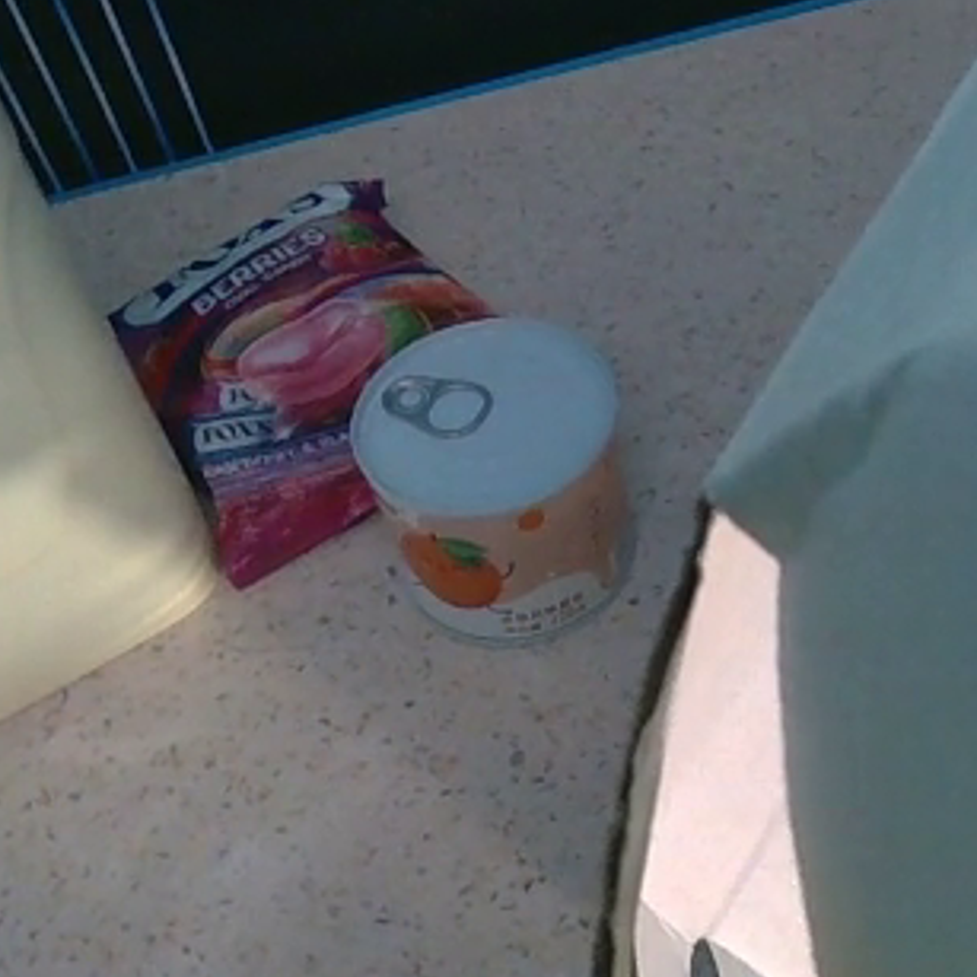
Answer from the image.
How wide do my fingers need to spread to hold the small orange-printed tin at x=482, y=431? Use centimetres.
It measures about 6.6 cm.
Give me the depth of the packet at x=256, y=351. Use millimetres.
Roughly 417 mm.
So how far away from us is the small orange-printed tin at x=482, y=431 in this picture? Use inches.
The small orange-printed tin at x=482, y=431 sits about 13.5 in away.
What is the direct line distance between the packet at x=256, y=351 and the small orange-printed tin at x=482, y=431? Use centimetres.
Close to 11.6 cm.
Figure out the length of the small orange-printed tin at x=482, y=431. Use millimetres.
I make the small orange-printed tin at x=482, y=431 about 93 mm.
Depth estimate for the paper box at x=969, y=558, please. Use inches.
It's 2.2 in away.
